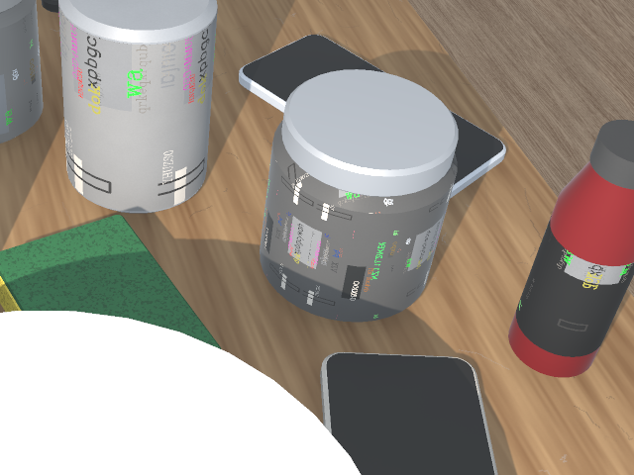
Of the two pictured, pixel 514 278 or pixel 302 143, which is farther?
pixel 514 278

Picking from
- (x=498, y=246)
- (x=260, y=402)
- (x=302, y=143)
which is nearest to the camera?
(x=260, y=402)

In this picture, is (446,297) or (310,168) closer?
(310,168)

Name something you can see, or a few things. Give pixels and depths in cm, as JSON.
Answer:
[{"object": "jar", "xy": [357, 194], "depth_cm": 44.5}]

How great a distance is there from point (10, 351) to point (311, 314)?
0.19 meters

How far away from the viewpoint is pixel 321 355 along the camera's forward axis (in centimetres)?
48.1

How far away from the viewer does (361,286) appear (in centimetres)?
47.5

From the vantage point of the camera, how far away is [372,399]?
0.46 meters

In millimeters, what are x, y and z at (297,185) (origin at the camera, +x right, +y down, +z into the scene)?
(-8, -23, 452)

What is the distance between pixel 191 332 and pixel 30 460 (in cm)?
9.5

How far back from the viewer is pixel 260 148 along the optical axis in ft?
1.94

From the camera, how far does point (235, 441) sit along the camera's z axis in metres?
0.34

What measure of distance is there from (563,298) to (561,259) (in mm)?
20

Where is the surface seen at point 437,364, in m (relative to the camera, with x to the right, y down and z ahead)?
(0.055, 0.058, 0.475)

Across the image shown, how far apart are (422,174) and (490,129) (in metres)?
0.20

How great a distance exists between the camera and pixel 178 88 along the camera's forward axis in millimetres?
488

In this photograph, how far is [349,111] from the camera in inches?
18.25

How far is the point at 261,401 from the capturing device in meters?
0.32
